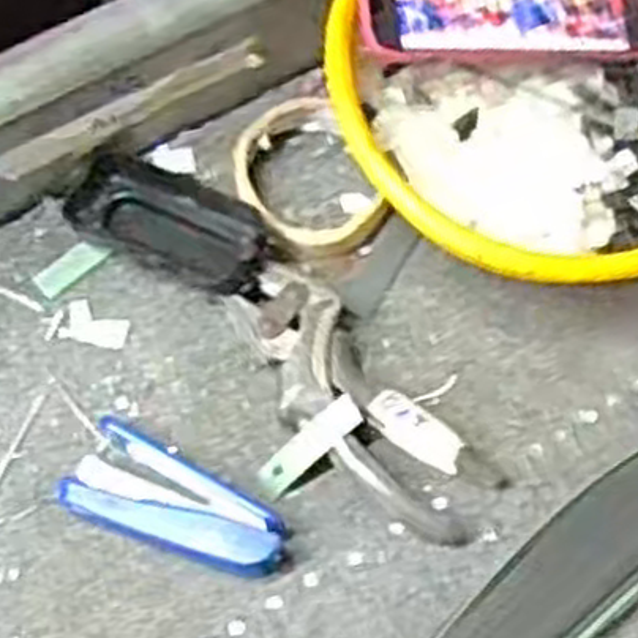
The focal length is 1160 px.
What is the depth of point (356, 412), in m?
0.573
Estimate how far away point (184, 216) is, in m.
0.617
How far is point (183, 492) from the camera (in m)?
0.571
